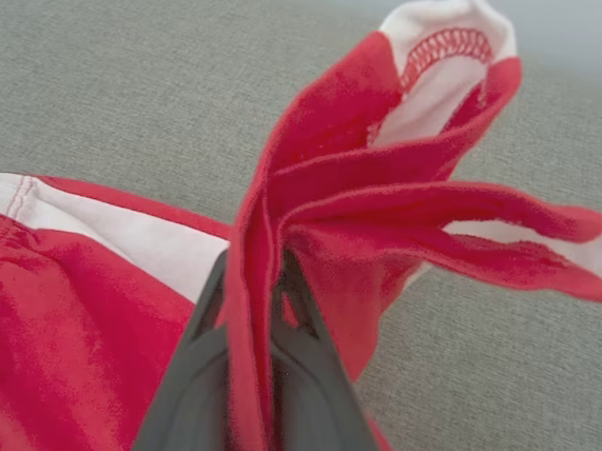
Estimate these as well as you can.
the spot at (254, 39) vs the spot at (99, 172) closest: The spot at (99, 172)
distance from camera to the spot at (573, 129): 32cm
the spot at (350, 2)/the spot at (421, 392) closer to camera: The spot at (421, 392)
